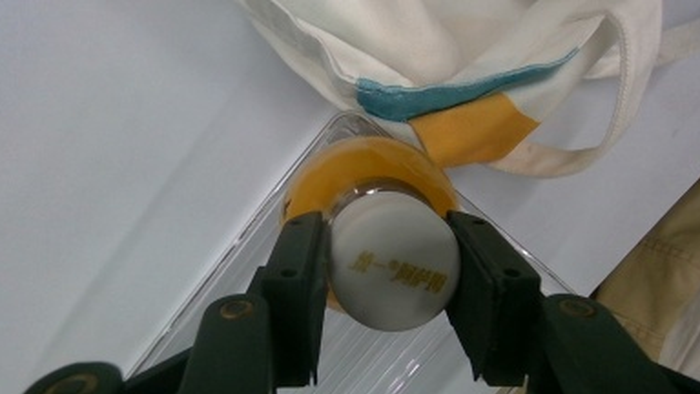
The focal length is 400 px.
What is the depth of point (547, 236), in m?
0.267
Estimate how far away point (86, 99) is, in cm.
23.3
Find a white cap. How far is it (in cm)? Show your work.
Position in the image: (394, 258)
Edge pixels: (330, 259), (458, 259)
Size in the image = 458 − 330 = 128 px
Real size ≈ 2.8 cm
Distance from the camera = focal length × real size / size in the image = 400 × 2.8 / 128 = 8.8 cm
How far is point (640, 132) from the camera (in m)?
0.260
